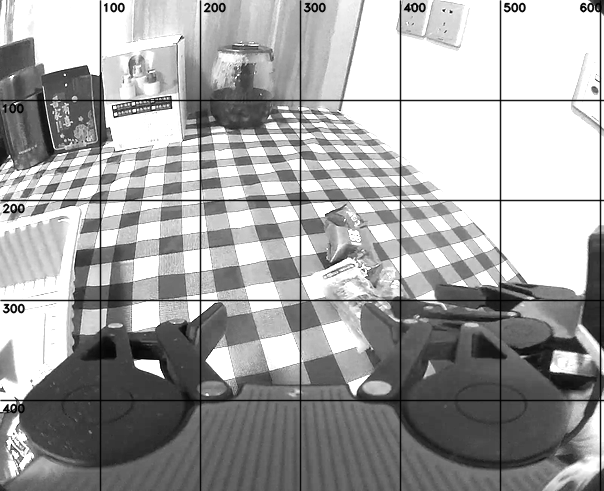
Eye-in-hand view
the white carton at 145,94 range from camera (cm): 37.2
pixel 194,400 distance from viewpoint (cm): 5.6
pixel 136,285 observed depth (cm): 23.8
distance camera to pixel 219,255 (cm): 28.0
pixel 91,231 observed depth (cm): 27.8
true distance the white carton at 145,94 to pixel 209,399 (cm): 47.4
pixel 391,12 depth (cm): 42.8
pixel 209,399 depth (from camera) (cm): 5.6
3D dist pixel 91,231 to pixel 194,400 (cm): 31.7
